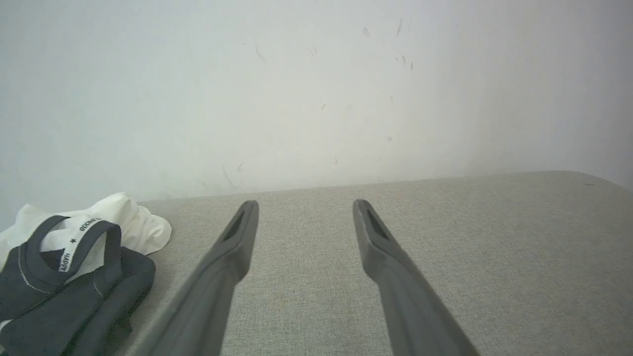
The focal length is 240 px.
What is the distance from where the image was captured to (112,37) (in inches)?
16.48

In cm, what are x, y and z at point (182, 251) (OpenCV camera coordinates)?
(-17.0, 10.3, 31.0)

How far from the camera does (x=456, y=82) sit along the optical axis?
511 millimetres

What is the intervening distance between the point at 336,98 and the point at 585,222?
452 millimetres

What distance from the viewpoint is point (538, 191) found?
413 millimetres

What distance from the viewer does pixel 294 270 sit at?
272mm

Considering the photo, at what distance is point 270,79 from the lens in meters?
0.482

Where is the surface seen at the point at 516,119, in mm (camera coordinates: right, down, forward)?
(478, -125, 562)

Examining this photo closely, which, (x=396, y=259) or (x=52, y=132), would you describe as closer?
(x=396, y=259)

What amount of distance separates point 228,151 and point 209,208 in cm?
18.1

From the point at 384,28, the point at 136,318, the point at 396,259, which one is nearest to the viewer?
the point at 396,259

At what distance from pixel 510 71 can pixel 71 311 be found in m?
0.772

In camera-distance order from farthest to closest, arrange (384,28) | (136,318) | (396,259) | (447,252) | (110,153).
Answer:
(110,153) → (384,28) → (447,252) → (136,318) → (396,259)

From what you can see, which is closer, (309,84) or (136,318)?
(136,318)

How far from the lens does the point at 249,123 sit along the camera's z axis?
0.523 m

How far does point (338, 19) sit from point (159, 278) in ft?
1.589

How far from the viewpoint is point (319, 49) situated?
0.461 m

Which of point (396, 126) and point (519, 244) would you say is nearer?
point (519, 244)

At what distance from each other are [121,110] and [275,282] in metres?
0.484

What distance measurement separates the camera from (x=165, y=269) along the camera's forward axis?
0.932 ft

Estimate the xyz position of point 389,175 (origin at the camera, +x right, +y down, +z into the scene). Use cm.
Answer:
(19.0, 1.1, 61.5)

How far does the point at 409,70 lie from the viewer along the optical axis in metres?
0.493

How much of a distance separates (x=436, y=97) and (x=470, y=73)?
3.14 inches
